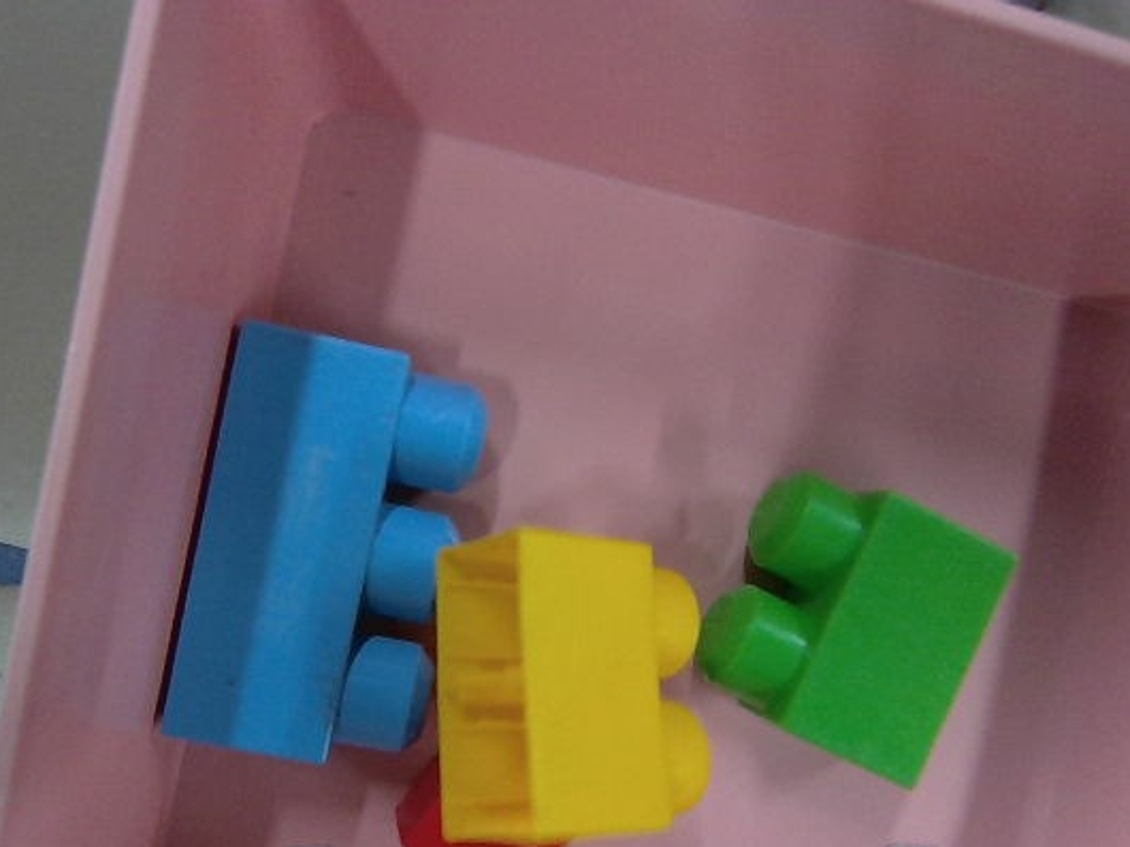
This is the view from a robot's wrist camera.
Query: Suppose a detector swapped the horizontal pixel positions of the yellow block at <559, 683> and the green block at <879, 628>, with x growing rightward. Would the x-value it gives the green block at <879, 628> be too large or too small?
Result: too small
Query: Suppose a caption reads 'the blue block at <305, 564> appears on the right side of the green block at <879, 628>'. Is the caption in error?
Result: yes
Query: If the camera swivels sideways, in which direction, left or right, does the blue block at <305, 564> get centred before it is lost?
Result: left
